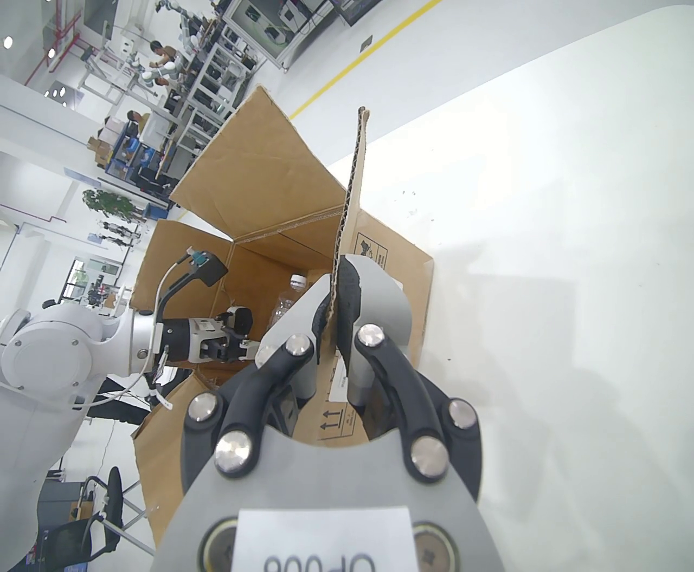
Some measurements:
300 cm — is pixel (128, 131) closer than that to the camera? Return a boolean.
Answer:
false
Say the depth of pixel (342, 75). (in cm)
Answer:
about 205.4 cm
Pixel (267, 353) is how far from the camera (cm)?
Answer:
about 8.3 cm
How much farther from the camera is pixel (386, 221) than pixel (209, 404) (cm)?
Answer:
about 36.5 cm
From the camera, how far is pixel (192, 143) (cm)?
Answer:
about 488.0 cm
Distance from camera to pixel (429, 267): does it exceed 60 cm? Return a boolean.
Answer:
false
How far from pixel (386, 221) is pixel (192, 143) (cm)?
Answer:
about 586.7 cm
